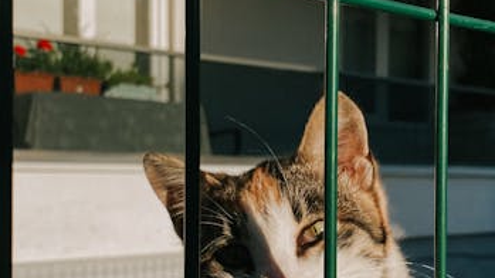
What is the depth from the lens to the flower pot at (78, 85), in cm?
602.0
